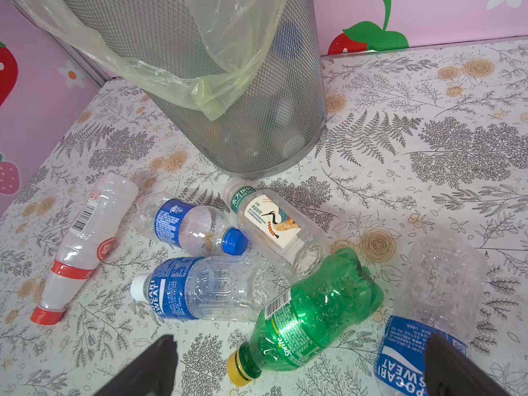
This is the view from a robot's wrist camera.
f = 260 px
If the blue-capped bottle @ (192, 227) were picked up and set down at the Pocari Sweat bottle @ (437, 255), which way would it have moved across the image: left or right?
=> Right.
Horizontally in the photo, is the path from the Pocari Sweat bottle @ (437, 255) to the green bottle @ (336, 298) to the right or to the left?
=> Left.
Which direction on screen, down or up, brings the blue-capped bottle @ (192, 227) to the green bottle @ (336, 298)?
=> Down.
